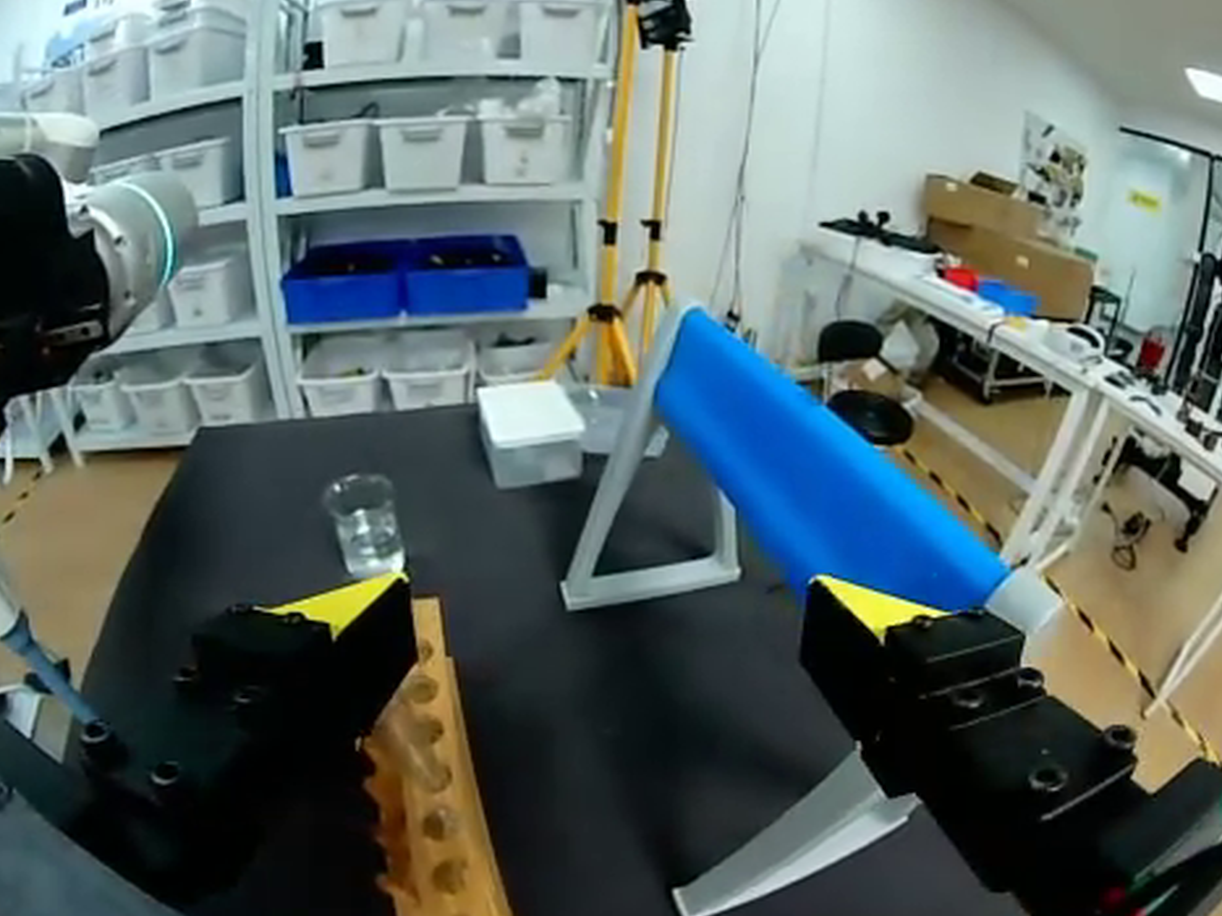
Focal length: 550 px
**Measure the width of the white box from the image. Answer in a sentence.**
The real width of the white box is roughly 4.4 inches.

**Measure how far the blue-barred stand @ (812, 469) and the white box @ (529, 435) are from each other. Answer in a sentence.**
distance from the blue-barred stand to the white box is roughly 16.0 inches

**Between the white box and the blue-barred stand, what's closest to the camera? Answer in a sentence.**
Of the white box and the blue-barred stand, the shallower in depth is the blue-barred stand.

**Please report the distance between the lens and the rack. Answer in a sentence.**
The z-distance from the camera to the rack is 8.2 inches.

